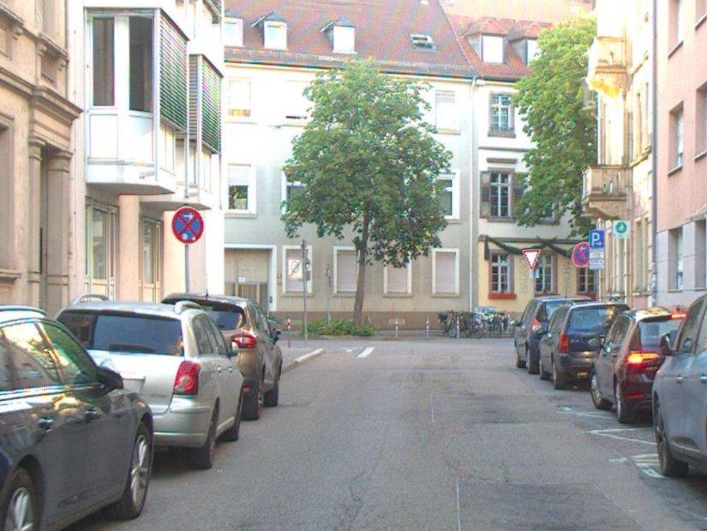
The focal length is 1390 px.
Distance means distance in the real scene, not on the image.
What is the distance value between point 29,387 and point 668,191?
27946 mm

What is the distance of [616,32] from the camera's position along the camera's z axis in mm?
42428

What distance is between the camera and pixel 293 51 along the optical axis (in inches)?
2621

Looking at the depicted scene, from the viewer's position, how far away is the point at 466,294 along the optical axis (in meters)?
68.4

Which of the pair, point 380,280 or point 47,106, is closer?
point 47,106

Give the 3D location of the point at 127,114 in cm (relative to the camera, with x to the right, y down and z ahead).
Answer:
(-394, -251, 2477)

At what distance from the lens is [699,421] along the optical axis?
425 inches

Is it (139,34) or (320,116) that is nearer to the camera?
(139,34)

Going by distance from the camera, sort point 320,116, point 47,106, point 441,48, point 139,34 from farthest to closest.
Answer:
1. point 441,48
2. point 320,116
3. point 139,34
4. point 47,106

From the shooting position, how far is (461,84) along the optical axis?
68.6 m

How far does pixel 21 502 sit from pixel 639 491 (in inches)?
220

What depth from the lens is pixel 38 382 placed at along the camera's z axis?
8166mm

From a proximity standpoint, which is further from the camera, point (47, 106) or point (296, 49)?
point (296, 49)

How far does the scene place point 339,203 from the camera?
57719 mm

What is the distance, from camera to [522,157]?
6958 cm

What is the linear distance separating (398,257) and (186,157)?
33.3m

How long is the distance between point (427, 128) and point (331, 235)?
7.83 metres

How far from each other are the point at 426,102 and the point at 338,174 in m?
11.3

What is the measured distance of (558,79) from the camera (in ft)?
202

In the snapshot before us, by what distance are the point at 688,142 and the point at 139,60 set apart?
12399 mm

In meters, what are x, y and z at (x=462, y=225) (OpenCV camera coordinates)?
(5.37, -1.89, 68.45)

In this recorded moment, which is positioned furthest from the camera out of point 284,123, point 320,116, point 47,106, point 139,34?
point 284,123

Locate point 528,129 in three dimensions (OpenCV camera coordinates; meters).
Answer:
(8.25, -6.07, 65.33)
